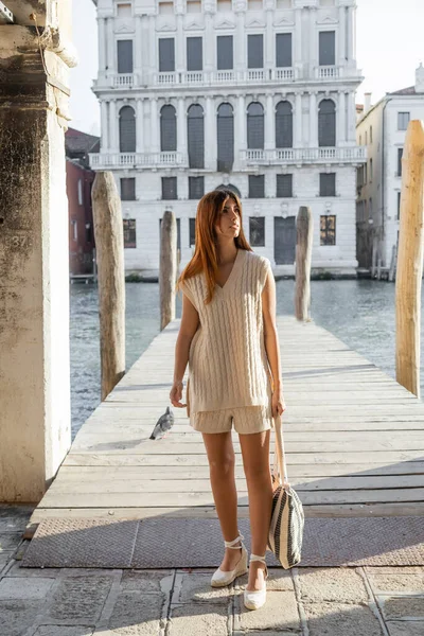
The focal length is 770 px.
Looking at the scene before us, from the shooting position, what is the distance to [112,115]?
1626 inches

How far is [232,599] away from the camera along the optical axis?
2750mm

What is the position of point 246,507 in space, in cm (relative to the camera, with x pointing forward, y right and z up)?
(357, 16, -88)

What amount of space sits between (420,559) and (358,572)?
0.93 ft

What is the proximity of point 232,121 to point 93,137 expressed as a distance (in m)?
10.3

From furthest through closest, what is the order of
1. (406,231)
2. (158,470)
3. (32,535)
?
(406,231)
(158,470)
(32,535)

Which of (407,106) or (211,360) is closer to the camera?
(211,360)

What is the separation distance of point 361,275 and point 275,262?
4743 mm

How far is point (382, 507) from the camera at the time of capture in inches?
138

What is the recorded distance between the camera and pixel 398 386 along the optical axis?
21.8 ft

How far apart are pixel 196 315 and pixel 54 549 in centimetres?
117

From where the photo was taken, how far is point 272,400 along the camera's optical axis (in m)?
2.83

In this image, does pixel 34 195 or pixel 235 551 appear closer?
pixel 235 551

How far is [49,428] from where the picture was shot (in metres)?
3.80

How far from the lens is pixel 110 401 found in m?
6.16

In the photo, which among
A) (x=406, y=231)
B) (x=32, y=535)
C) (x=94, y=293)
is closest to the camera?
(x=32, y=535)

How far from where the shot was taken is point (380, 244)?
41.1m

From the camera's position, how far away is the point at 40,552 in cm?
312

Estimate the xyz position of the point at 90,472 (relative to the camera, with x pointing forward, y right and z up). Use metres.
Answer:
(4.07, -0.64, -0.82)

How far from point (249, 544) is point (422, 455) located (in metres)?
1.45

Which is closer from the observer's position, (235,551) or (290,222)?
(235,551)

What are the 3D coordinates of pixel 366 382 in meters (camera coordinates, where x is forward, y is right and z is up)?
(6.96, 1.40, -0.58)

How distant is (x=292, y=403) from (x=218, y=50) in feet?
126
